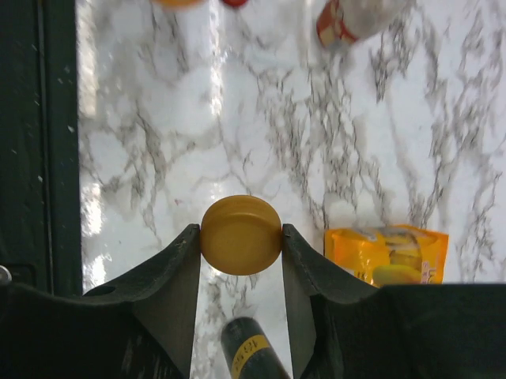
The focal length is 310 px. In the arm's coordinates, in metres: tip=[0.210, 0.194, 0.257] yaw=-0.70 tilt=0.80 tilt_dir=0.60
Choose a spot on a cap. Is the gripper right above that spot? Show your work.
Cap: at (241, 238)
Going straight down, the gripper lands at: (242, 232)
Error right in the picture: about -0.003 m
Error up in the picture: about 0.000 m
Picture right, in the arm's axes = (cos(yaw), sin(yaw)) = (cos(-0.70), sin(-0.70)) = (0.765, -0.644)
Picture up, in the arm's axes = (-sin(yaw), cos(yaw)) = (0.644, 0.765)
Move = error right * picture right + error up * picture up = -0.003 * (0.765, -0.644) + 0.000 * (0.644, 0.765) = (-0.002, 0.002) m
Target = tip + move = (0.210, 0.194) + (-0.002, 0.002) = (0.208, 0.196) m
Distance to move = sqrt((-0.002)^2 + 0.002^2) = 0.003 m
Lined up (within 0.02 m)? 0.003 < 0.02, so yes
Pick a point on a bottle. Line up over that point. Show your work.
Bottle: at (349, 21)
Going straight down, the gripper lands at: (242, 232)
Error right in the picture: about 0.159 m
Error up in the picture: about 0.180 m
Picture right, in the arm's axes = (cos(yaw), sin(yaw)) = (cos(-0.70), sin(-0.70)) = (0.765, -0.644)
Picture up, in the arm's axes = (-sin(yaw), cos(yaw)) = (0.644, 0.765)
Move = error right * picture right + error up * picture up = 0.159 * (0.765, -0.644) + 0.180 * (0.644, 0.765) = (0.238, 0.035) m
Target = tip + move = (0.210, 0.194) + (0.238, 0.035) = (0.448, 0.229) m
Distance to move = sqrt(0.238^2 + 0.035^2) = 0.241 m
Lined up before the move (within 0.02 m)? 0.241 >= 0.02, so no
